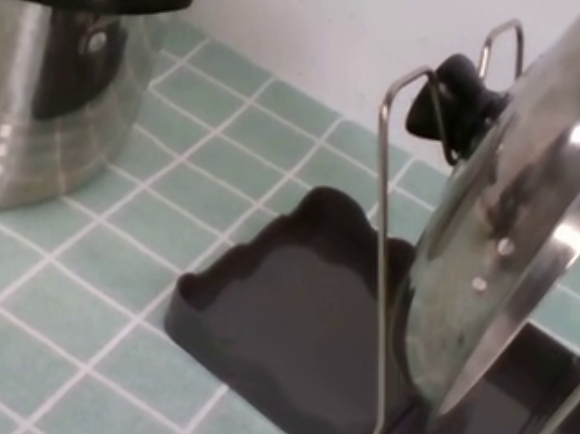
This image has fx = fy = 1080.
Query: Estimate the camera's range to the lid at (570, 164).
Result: About 34.3 cm
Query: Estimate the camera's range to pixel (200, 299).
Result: About 48.2 cm
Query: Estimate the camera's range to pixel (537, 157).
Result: About 34.9 cm
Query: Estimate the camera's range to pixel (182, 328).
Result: About 45.5 cm
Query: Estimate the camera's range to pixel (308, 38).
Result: About 64.1 cm
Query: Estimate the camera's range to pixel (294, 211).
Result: About 54.2 cm
